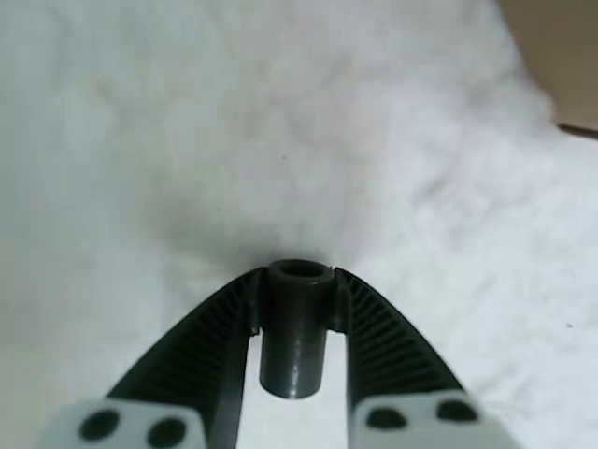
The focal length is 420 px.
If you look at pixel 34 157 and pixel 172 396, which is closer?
pixel 172 396

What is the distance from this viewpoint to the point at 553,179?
0.422 feet

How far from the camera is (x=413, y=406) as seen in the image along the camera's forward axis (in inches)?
3.00

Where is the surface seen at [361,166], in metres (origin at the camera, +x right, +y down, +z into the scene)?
(0.016, -0.017, 0.123)

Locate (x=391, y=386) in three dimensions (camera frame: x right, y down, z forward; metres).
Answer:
(0.017, 0.032, 0.085)

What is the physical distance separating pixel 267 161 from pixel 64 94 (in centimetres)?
5.5

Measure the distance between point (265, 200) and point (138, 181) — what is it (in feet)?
0.118

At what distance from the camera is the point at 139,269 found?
12.6cm

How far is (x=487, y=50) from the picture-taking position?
116 millimetres

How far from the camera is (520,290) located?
139mm

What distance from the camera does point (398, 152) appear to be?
0.122 metres

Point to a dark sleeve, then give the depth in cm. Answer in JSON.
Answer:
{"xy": [296, 329], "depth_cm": 11.6}

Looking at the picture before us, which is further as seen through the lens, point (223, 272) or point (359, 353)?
point (223, 272)

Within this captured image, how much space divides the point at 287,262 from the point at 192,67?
2.35 inches

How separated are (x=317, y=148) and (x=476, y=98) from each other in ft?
0.154

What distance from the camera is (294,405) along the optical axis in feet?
0.483

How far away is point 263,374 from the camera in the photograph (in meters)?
0.123
